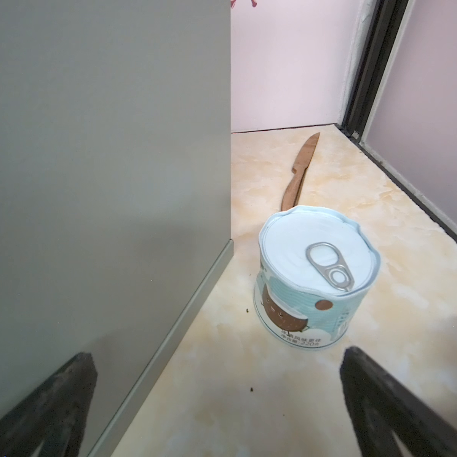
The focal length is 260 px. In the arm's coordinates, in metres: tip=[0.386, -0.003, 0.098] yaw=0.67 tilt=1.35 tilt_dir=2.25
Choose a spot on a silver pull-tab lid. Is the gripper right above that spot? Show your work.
Silver pull-tab lid: pixel (337, 275)
Spot straight below the gripper: (221, 432)
Offset right in the image ~ 0.072 m
Offset up in the image ~ 0.055 m
Image right, in the arm's axes = (cos(yaw), sin(yaw)) = (cos(0.67), sin(0.67)) = (0.784, 0.621)
Image up, in the arm's axes = (-sin(yaw), cos(yaw)) = (-0.621, 0.784)
Move = offset right * image right + offset up * image up = 0.072 * (0.784, 0.621) + 0.055 * (-0.621, 0.784) = (0.022, 0.088) m
New position = tip + move = (0.386, -0.003) + (0.022, 0.088) = (0.408, 0.085) m
Length of the move = sqrt(0.022**2 + 0.088**2) = 0.091 m
Lined up (within 0.02 m)? 0.091 >= 0.02, so no
